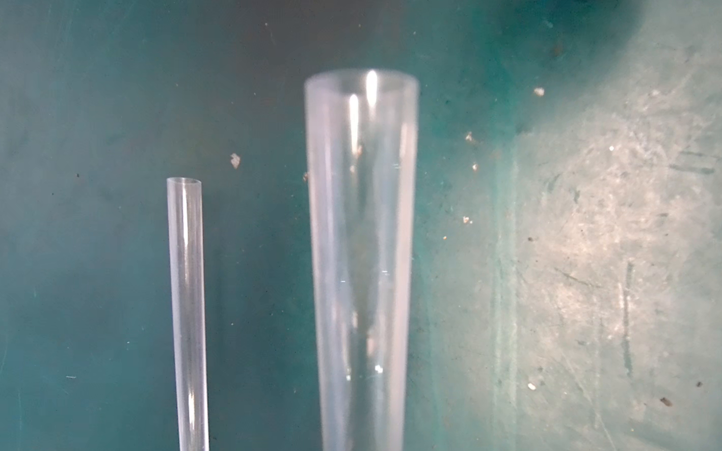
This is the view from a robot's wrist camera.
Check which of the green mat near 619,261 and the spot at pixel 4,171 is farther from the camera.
Farther: the spot at pixel 4,171
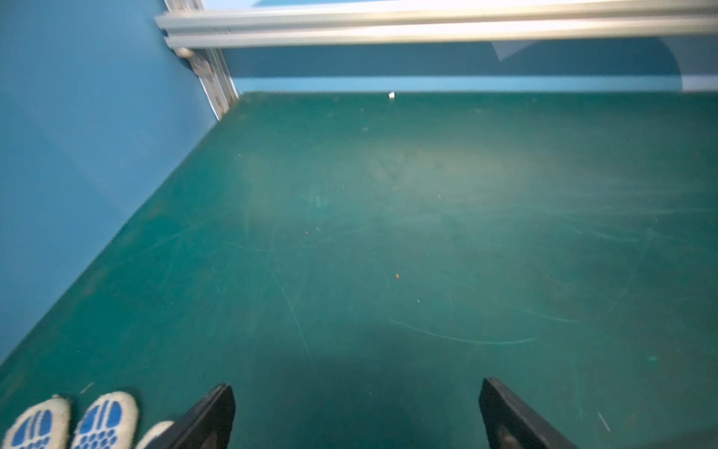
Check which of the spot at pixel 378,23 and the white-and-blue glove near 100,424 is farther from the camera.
Farther: the spot at pixel 378,23
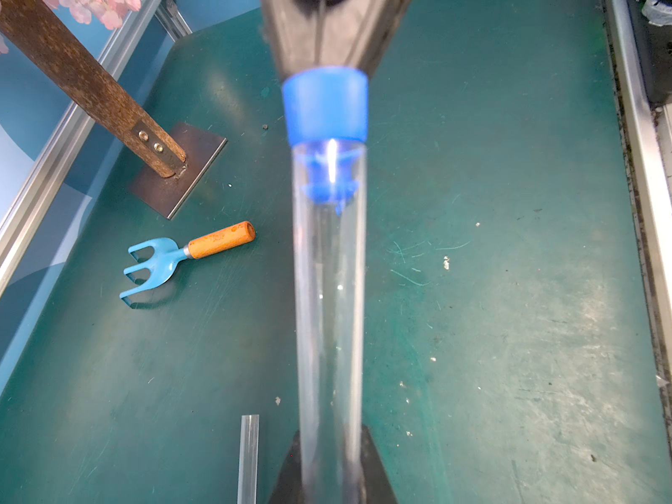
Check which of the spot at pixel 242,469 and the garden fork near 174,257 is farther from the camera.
Farther: the garden fork near 174,257
